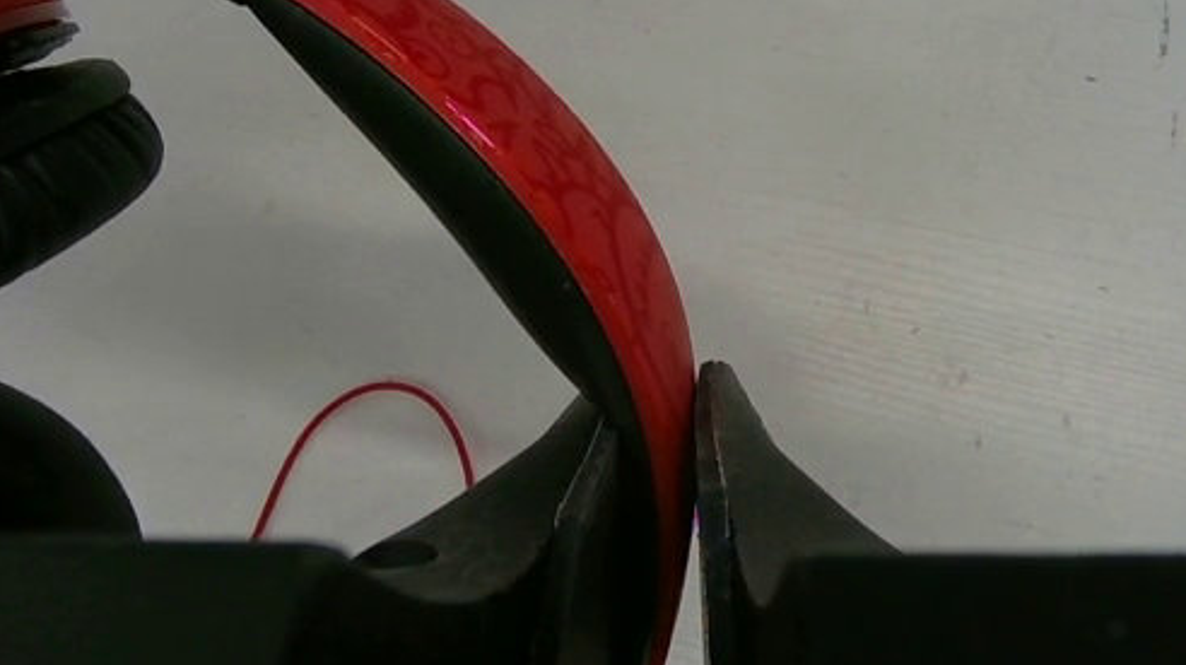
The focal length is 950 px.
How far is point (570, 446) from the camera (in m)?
0.11
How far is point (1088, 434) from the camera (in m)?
0.32
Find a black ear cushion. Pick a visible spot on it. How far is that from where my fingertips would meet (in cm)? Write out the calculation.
Where the fingertips would meet: pixel (669, 387), depth ≈ 14.9 cm
Black ear cushion: pixel (10, 218), depth ≈ 12.1 cm
Ahead = object depth − fingertip depth = 12.1 − 14.9 = -2.8 cm
Right of the fingertips ≈ -8.4 cm
Down from the fingertips ≈ -2.5 cm
Straight-line distance = √(ahead² + right² + down²) = √((-2.8)² + (-8.4)² + (-2.5)²) = 9.2 cm
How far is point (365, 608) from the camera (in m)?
0.04
